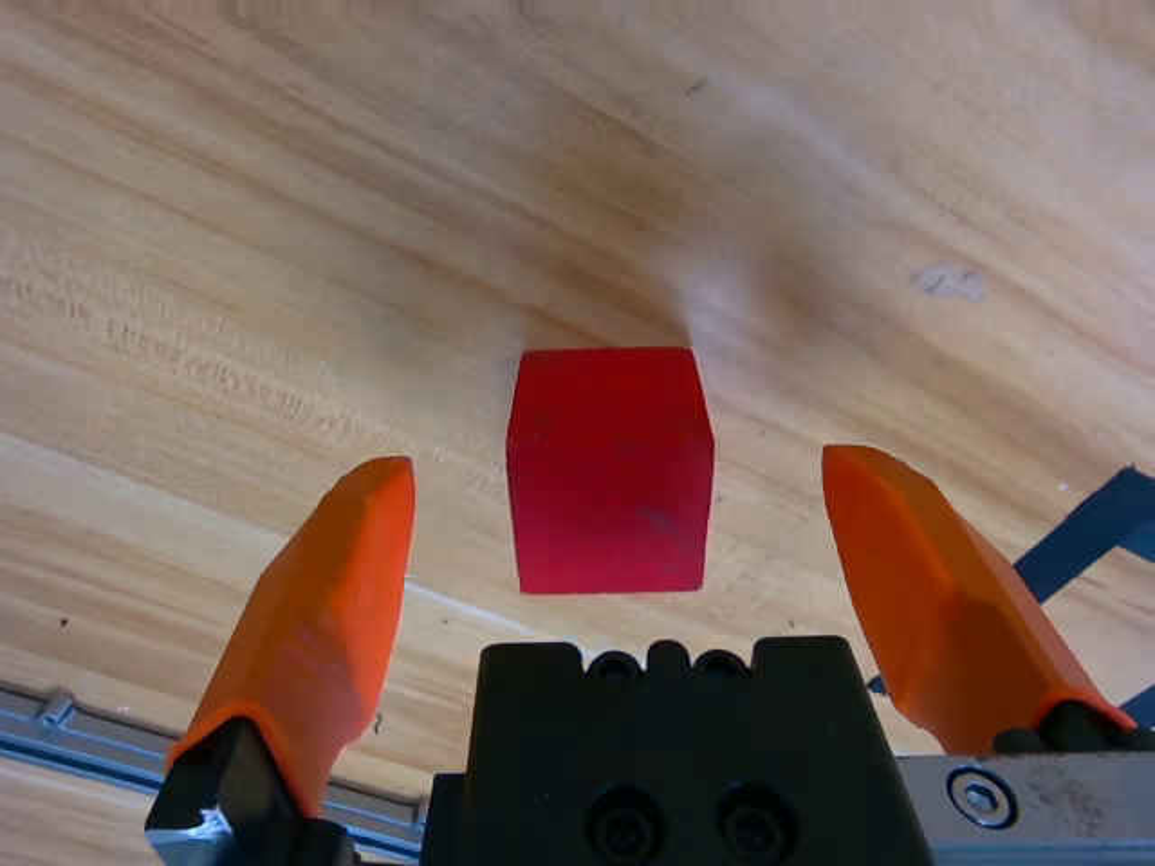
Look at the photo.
(1) I need the length of the red cube. In m, please. Format: JSON
Solution: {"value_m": 0.055}
(2) Can I get the width of the red cube? In m, please. Format: JSON
Solution: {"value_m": 0.038}
